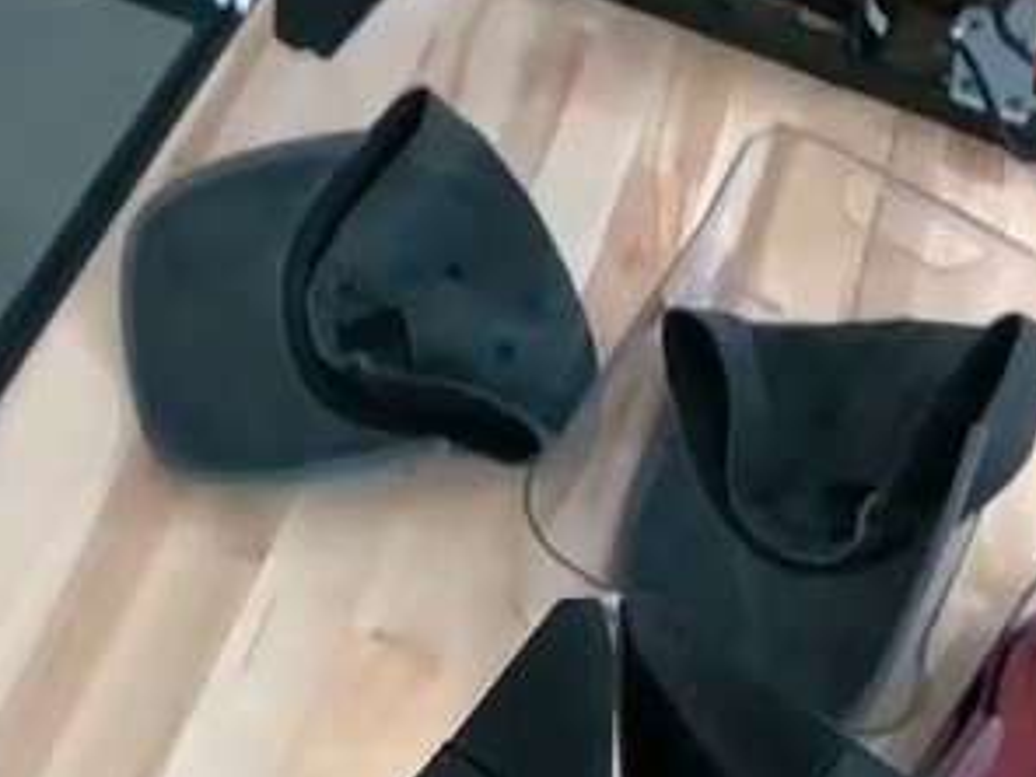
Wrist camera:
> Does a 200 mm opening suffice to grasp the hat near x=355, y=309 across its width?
Yes.
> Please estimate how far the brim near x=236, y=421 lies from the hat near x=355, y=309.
83 mm.
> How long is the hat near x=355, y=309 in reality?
219 mm.
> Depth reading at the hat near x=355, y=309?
560 mm.
